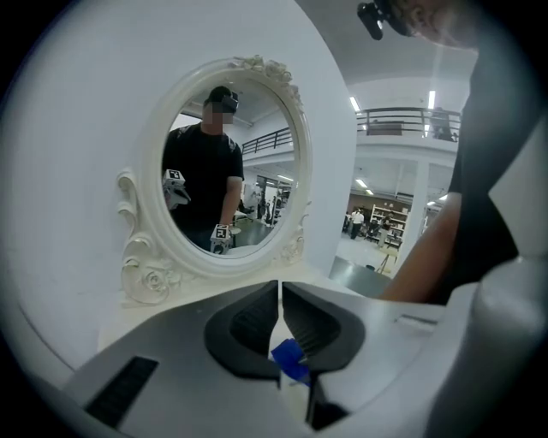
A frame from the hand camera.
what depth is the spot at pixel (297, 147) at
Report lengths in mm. 483
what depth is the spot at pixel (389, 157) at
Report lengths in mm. 2003
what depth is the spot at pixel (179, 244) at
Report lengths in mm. 250
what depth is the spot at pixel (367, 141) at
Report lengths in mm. 2188
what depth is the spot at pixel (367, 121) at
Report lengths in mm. 2255
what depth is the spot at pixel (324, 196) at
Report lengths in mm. 681
